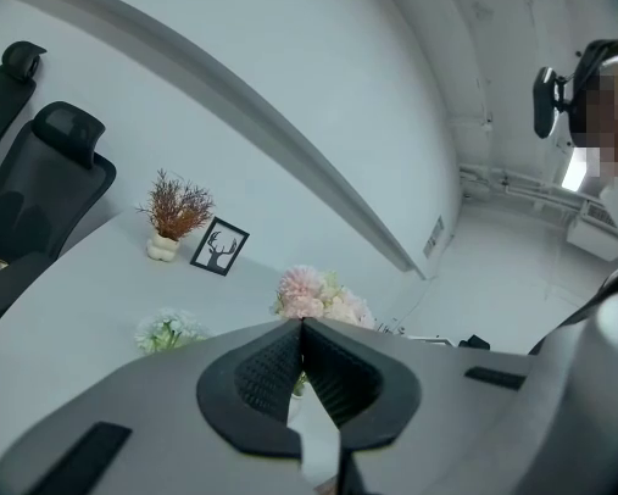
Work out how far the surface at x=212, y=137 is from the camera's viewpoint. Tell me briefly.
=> Roughly 70.8 centimetres.
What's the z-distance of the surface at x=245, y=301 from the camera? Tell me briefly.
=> Somewhere near 62.4 centimetres.
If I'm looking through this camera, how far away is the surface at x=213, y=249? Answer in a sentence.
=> Its depth is about 63.4 centimetres.
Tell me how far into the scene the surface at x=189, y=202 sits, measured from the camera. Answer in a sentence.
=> It's 51.9 centimetres away.
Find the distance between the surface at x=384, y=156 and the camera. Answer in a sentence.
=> The camera is 116.0 centimetres from the surface at x=384, y=156.
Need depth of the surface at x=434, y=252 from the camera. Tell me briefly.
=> Around 246.0 centimetres.
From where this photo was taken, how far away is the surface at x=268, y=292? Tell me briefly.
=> Estimated at 82.8 centimetres.
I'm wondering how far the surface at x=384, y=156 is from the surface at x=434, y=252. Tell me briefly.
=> Straight line: 199.7 centimetres.
